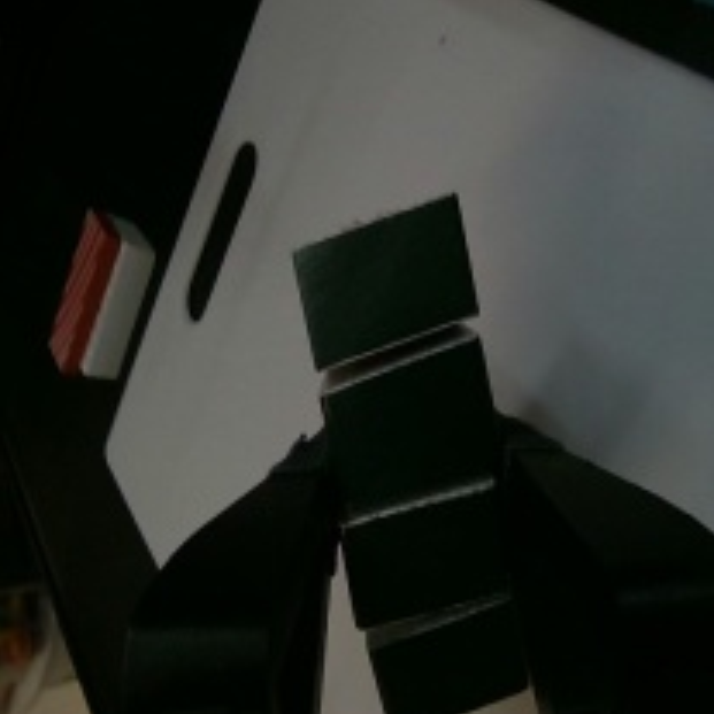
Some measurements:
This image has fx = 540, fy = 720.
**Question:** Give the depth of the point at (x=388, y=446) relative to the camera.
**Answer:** 0.113 metres

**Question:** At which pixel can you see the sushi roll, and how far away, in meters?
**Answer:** (x=391, y=284), 0.112 metres

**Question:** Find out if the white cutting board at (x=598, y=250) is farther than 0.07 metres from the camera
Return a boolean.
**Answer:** true

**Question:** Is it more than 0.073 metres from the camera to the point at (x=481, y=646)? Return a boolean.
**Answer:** true

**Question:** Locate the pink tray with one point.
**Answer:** not in this picture

